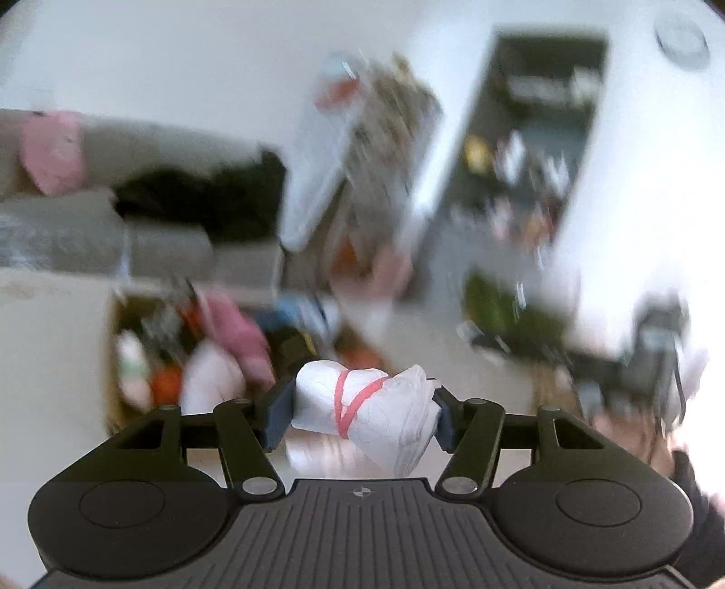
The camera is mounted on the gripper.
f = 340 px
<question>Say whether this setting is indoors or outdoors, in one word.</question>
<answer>Indoors</answer>
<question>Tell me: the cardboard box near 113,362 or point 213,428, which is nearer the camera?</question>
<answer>Going with point 213,428.</answer>
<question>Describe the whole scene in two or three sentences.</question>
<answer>A black two-fingered gripper holds a rolled white bundle with a red band in a bright room with white walls. Behind it, an open box full of assorted colorful items sits on a pale surface, with a grey sofa farther back. On the right are blurry shelves with various items and part of another dark device.</answer>
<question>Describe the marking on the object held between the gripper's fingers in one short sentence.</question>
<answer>The white bundle has a thin red band looped around its middle.</answer>
